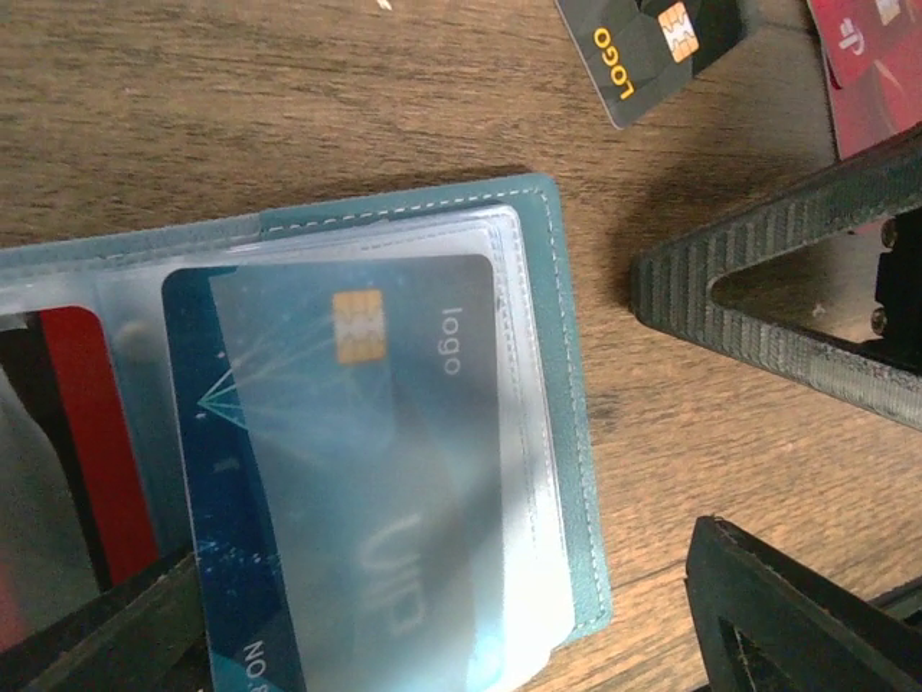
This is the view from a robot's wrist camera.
<question>Which side of the red credit card @ column 859, row 29 do I put my fingers on to slide it farther from the gripper, left or right, in the camera view?
[A] left
[B] right</question>
<answer>A</answer>
<question>Is it correct to say that the red credit card @ column 859, row 29 sits farther from the camera than the bright blue credit card @ column 334, row 382?
[A] no
[B] yes</question>
<answer>B</answer>
<question>If a tool must reach the red credit card @ column 859, row 29 from the side facing the bright blue credit card @ column 334, row 382, is that left or right, from the camera's view?
[A] right
[B] left</question>
<answer>B</answer>
<question>In a Cartesian frame with y pointing up over the image, would subtracting the y of the bright blue credit card @ column 334, row 382 from the y of the red credit card @ column 859, row 29 give a positive or negative number?
[A] positive
[B] negative</question>
<answer>A</answer>
